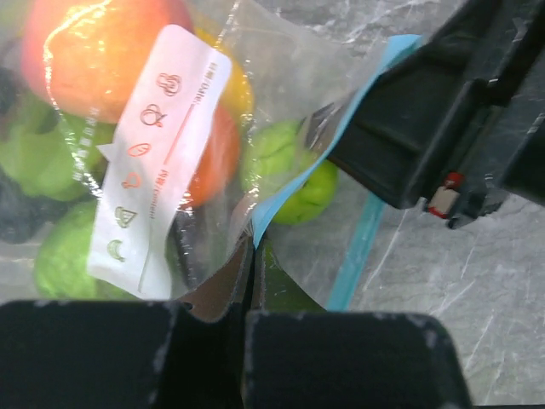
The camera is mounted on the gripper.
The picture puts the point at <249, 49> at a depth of 24.5 cm.
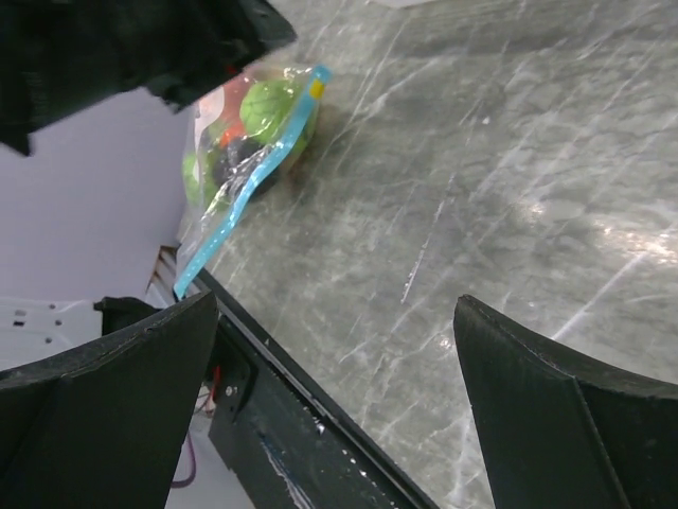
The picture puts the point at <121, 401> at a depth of 9.0 cm.
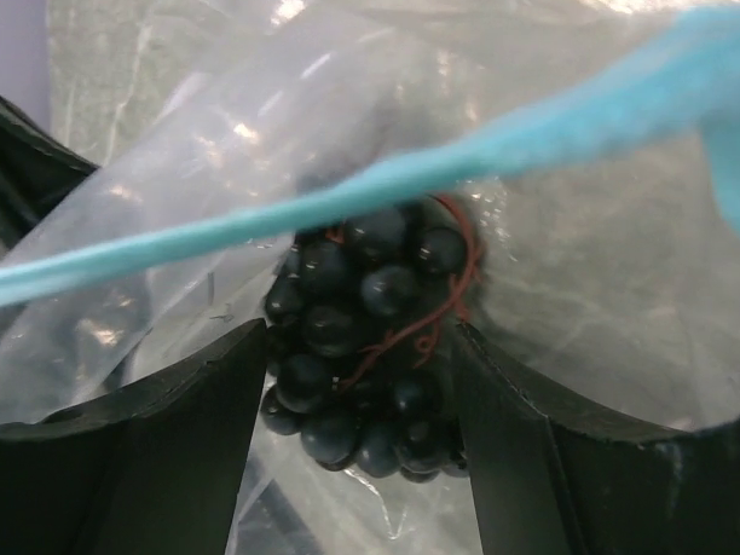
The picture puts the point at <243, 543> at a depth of 32.1 cm.
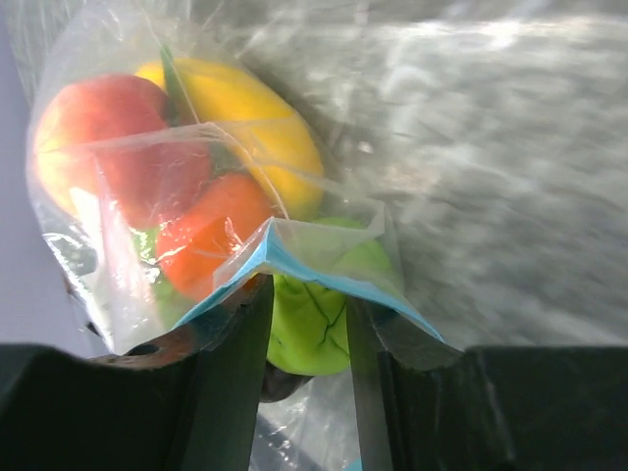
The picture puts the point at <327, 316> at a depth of 16.3 cm.
